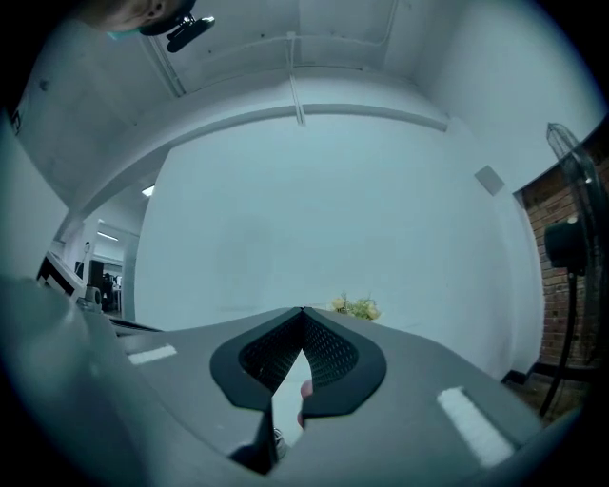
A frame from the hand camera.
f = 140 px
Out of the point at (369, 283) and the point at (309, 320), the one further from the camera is the point at (369, 283).
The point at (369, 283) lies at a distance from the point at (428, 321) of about 30.9 cm.
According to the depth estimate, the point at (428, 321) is 41.5 cm from the camera.
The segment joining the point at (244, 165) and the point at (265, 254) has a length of 48.4 cm.
